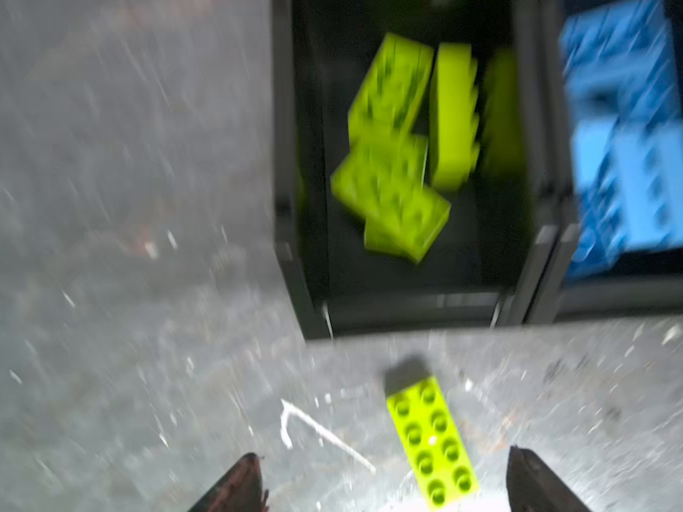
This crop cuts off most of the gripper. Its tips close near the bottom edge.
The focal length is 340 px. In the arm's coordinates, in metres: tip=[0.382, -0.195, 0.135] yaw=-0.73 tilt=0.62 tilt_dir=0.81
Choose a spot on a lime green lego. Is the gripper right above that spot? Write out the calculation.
Lime green lego: pixel (420, 414)
Spot straight below the gripper: (380, 402)
Error right in the image ≈ 0.023 m
Error up in the image ≈ -0.003 m
Image right, in the arm's axes = (cos(yaw), sin(yaw)) = (cos(-0.73), sin(-0.73)) = (0.745, -0.667)
Image up, in the arm's axes = (-sin(yaw), cos(yaw)) = (0.667, 0.745)
Move = error right * image right + error up * image up = 0.023 * (0.745, -0.667) + (-0.003) * (0.667, 0.745) = (0.015, -0.018) m
Goal = tip + move = (0.382, -0.195) + (0.015, -0.018) = (0.397, -0.213) m
Distance to move = sqrt(0.015^2 + (-0.018)^2) = 0.023 m
Lined up (within 0.02 m)? 0.023 >= 0.02, so no
